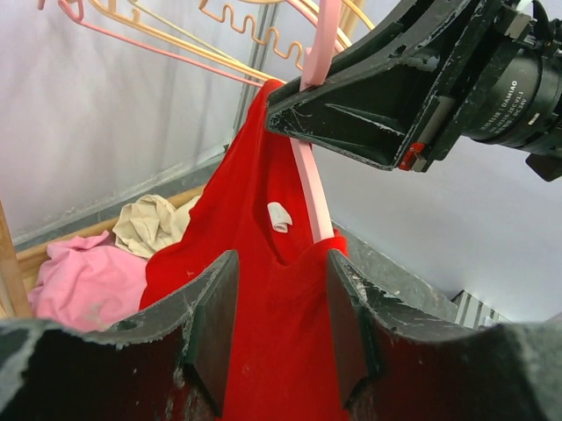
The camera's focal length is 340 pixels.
Question: How far is the spot at pixel [488, 152] to the spot at pixel [421, 196]? Use inches. Just the number.
Answer: 6.6

Question: Tell me the distance between the camera and the spot at pixel [488, 152]. Use inches. Just the number.
Answer: 26.8

Question: Tell me which of the spot at pixel [207, 342] and the spot at pixel [421, 196] sits nearer to the lens.
Answer: spot at pixel [207, 342]

Question: Estimate the distance that separates the spot at pixel [177, 87] and the spot at pixel [207, 342]. Use inches. Just the number.
Answer: 28.1

Question: Tell which is farther away: the spot at pixel [28, 50] or the spot at pixel [177, 87].
Answer: spot at pixel [177, 87]

